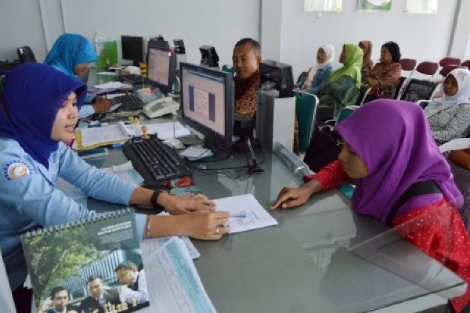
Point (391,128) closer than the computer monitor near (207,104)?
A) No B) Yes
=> B
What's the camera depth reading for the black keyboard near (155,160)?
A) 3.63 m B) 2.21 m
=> B
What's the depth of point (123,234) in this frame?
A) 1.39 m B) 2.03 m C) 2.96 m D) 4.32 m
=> A
